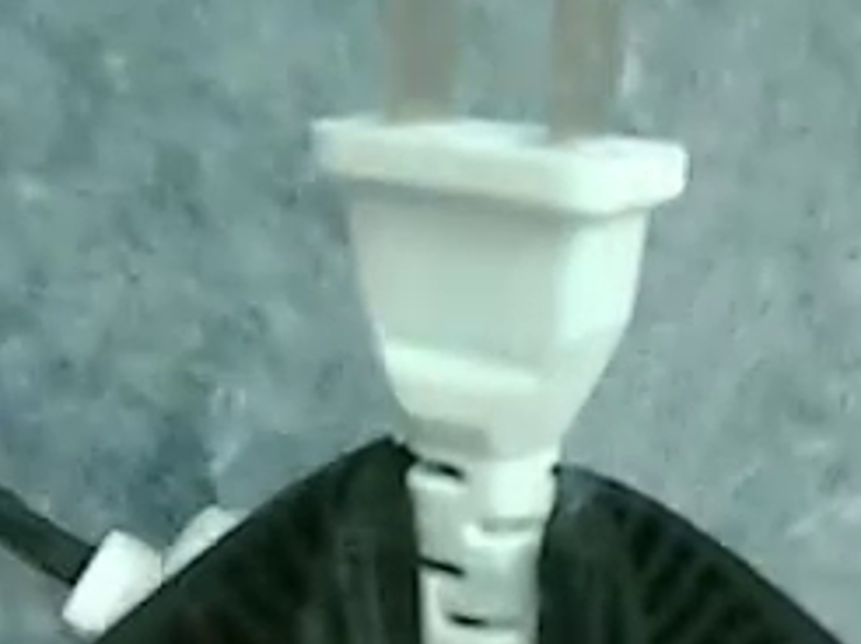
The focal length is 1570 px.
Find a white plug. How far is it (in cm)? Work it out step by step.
Position in the image: (495, 229)
Endpoints: (351, 236), (628, 324)
Size in the image = sqrt((628 - 351)^2 + (324 - 236)^2) = 291 px
True size: about 2.0 cm
Distance = focal length * true size / size in the image = 1570 * 2.0 / 291 = 10.8 cm
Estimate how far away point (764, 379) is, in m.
0.20
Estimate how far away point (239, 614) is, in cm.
10.4
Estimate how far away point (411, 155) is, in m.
0.10
